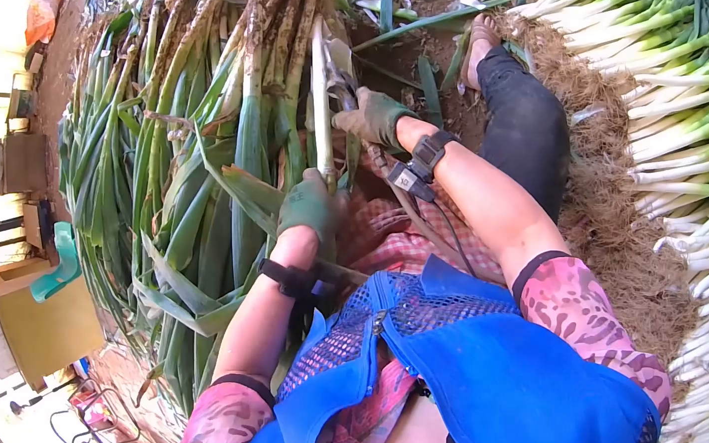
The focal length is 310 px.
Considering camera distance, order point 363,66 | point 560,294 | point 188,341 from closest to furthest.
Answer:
point 560,294 → point 188,341 → point 363,66

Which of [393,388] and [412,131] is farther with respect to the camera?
[412,131]

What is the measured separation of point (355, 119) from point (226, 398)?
375 mm

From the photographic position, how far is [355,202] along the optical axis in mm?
545

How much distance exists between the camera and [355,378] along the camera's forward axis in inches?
8.21

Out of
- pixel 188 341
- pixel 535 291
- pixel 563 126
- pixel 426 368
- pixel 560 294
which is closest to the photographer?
pixel 426 368

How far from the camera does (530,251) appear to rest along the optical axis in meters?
0.296

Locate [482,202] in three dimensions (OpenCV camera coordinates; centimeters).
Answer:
(15.0, -2.1, 33.7)

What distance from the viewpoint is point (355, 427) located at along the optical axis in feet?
0.586

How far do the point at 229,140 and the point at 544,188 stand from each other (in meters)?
0.481

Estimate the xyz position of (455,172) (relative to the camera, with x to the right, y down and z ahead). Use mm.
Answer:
(121, -58, 351)

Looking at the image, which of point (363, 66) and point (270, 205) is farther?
point (363, 66)

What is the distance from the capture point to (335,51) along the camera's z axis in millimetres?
539

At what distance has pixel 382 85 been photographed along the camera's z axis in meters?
0.782

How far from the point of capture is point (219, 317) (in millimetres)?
364

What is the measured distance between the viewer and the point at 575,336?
0.177 m

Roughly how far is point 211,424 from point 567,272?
340 mm

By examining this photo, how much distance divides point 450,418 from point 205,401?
221 millimetres

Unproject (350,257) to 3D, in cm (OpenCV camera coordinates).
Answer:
(-0.6, 5.8, 48.6)

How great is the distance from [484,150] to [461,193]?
0.422 ft

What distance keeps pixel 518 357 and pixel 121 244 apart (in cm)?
83.6

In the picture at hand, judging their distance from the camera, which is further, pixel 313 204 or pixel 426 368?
pixel 313 204

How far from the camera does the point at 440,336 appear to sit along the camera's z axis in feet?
0.726
